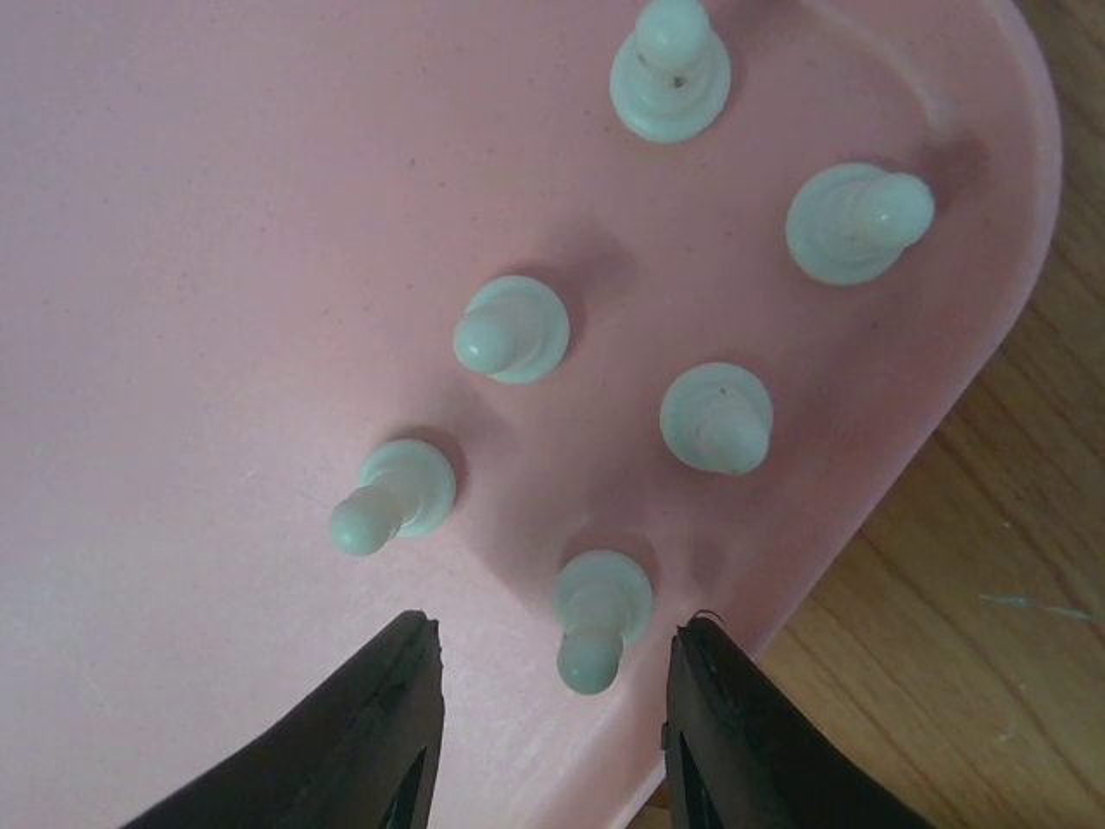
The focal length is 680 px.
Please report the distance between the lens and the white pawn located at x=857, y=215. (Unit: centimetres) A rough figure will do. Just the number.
8
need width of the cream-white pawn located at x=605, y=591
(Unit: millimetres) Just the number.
14
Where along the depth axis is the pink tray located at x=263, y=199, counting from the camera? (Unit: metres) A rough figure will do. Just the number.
0.11
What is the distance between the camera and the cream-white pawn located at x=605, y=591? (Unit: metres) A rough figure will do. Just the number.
0.10
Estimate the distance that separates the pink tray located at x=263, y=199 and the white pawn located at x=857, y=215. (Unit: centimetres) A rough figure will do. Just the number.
9
